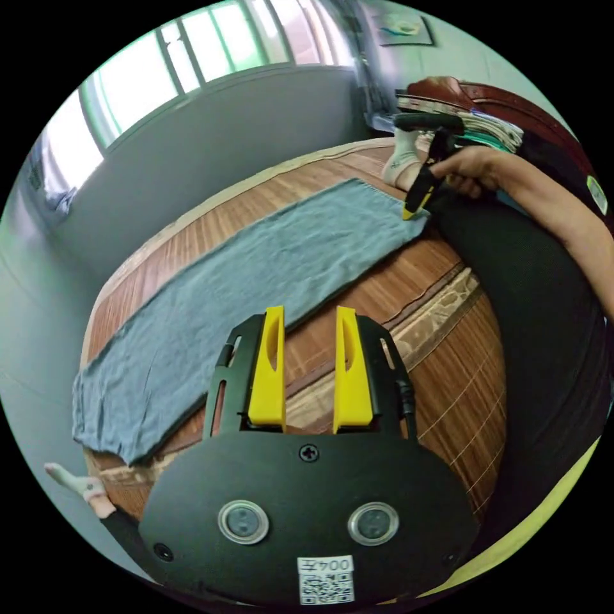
Prompt: For this image, determine the depth of the point at (391, 201). (in inches) Number only.
Response: 15.8

Prompt: How far away from the viewer does the point at (418, 224) sit? (in inches) Number only.
Response: 12.8

Prompt: Taking depth into account, what's the distance between the point at (418, 224) and the point at (391, 201)? (in inches) Number only.
Response: 5.1

